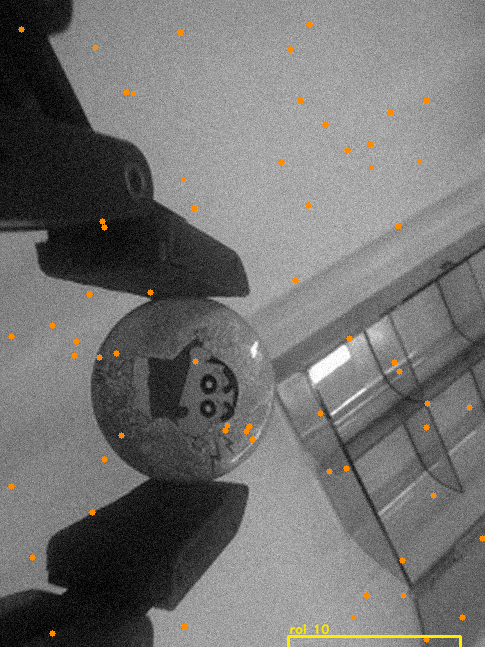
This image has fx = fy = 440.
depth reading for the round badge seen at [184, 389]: 84 mm.
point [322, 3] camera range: 220 mm.
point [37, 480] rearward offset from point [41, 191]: 128 mm.
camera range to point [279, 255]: 216 mm.
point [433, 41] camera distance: 248 mm.
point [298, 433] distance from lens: 222 mm.
